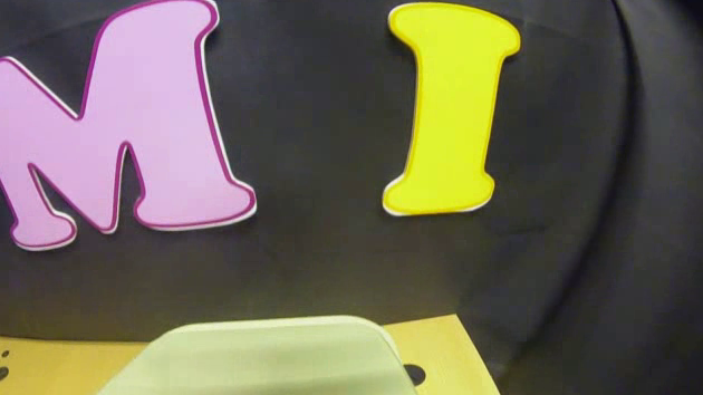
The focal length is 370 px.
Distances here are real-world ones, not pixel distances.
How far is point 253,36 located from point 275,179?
0.176 meters

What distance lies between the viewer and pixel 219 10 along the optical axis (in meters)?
0.286

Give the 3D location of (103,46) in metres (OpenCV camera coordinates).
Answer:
(-0.224, -0.188, 0.265)

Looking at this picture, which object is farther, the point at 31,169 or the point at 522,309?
the point at 522,309

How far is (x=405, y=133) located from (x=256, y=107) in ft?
0.530

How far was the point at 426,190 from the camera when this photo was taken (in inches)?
17.08

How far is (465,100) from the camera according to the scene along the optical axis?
38.1 cm

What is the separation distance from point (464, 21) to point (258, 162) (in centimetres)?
29.7

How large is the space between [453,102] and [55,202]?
19.12 inches

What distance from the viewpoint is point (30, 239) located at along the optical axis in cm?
33.3

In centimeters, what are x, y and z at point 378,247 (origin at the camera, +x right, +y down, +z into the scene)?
(3.7, 7.3, 47.3)

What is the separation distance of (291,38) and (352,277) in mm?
356

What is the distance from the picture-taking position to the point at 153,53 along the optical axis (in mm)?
285

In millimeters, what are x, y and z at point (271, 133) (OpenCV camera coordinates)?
(-78, -76, 359)

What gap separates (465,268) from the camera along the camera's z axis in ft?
1.774

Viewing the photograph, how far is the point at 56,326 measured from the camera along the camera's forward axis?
455mm

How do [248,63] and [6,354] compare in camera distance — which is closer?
[248,63]

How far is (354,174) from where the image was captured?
15.94 inches

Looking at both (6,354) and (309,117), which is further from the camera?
(6,354)

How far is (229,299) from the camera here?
473mm

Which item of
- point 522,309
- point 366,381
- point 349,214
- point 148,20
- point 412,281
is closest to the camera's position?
point 366,381

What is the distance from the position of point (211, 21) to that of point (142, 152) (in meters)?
0.174

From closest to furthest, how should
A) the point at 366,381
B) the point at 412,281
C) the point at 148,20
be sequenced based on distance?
1. the point at 366,381
2. the point at 148,20
3. the point at 412,281
